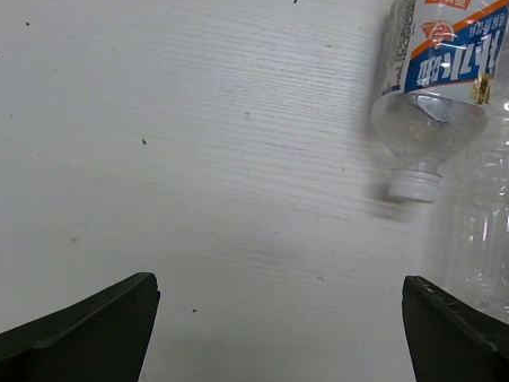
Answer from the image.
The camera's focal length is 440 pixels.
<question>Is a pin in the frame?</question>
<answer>Nope</answer>
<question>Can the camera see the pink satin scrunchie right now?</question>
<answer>Nope</answer>
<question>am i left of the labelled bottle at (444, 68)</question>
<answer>Yep</answer>
